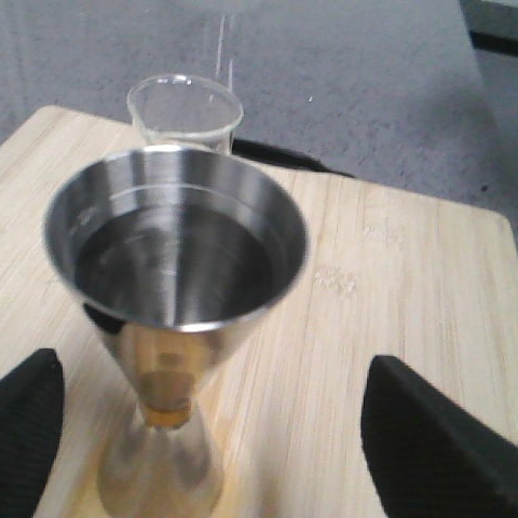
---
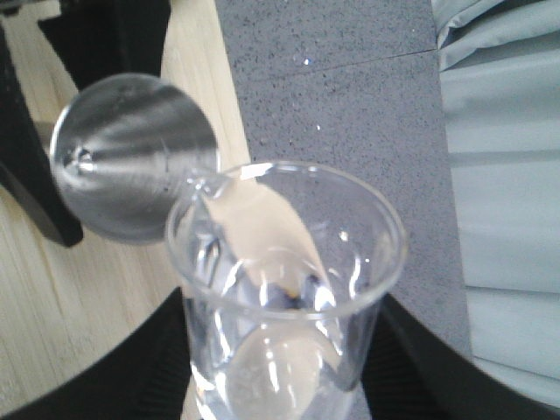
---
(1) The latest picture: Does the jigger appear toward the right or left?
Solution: Left.
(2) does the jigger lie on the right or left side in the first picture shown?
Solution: Left.
